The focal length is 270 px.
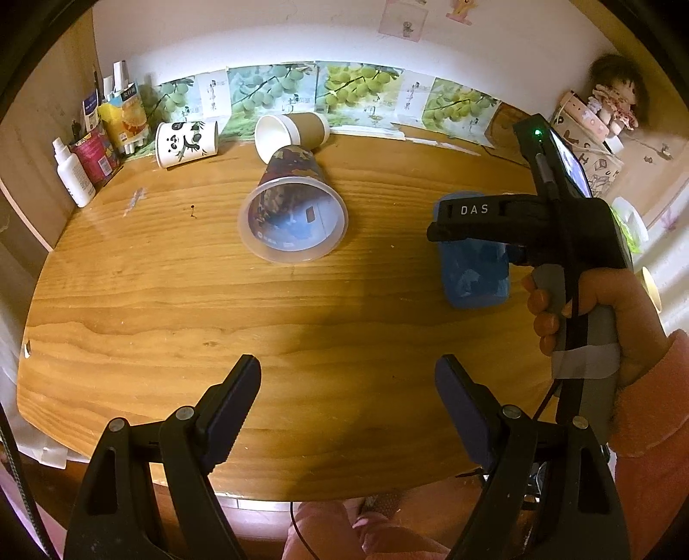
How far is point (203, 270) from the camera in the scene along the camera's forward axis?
230 millimetres

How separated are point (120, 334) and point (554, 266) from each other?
361mm

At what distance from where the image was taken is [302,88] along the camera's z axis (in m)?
0.362

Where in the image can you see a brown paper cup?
[293,132]

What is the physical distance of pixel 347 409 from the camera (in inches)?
7.44

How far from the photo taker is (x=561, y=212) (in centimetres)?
10.3

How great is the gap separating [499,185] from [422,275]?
26.7 cm

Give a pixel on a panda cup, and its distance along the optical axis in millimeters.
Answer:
[187,142], 266 millimeters

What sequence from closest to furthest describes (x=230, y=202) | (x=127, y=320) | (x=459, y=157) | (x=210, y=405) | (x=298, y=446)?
(x=210, y=405) < (x=298, y=446) < (x=127, y=320) < (x=230, y=202) < (x=459, y=157)

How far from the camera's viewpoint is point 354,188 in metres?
0.306

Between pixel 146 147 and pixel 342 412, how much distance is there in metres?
0.519

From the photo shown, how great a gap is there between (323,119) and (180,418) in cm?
35.8

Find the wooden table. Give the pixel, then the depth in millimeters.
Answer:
(215, 328), 206 millimeters

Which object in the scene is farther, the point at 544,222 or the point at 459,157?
the point at 459,157

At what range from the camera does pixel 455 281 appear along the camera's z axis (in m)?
0.209

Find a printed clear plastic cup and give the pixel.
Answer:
(293, 207)

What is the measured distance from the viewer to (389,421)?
0.188m

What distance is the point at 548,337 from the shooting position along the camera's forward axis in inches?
5.08

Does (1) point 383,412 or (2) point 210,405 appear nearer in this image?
(2) point 210,405

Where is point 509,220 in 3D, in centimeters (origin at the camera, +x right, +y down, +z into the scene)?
(9.4, -3.9, 12.8)

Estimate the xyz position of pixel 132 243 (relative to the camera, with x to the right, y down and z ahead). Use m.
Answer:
(-0.249, -0.052, 0.233)
